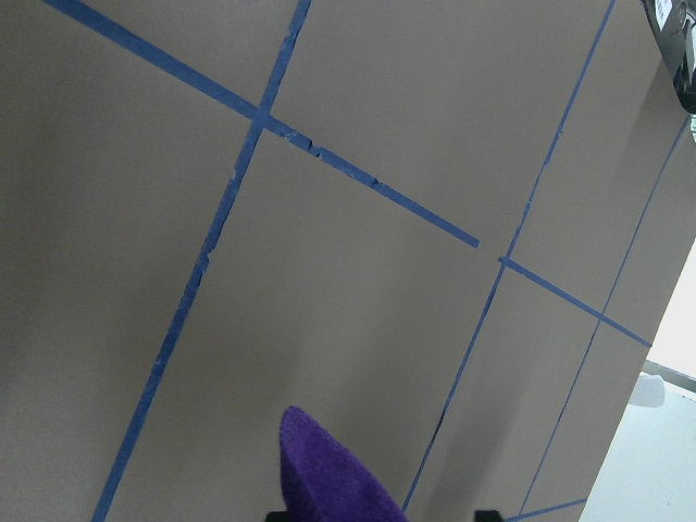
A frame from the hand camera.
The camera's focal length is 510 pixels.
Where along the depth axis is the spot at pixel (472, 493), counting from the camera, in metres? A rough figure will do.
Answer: around 0.76 m
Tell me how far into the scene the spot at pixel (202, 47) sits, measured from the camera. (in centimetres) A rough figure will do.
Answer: around 31 cm
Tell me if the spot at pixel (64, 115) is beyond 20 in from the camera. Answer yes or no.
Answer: no
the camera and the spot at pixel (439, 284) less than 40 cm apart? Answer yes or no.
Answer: no
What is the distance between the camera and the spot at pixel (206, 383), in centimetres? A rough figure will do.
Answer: around 38 cm
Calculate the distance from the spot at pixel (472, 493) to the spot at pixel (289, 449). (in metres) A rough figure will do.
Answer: around 0.57 m
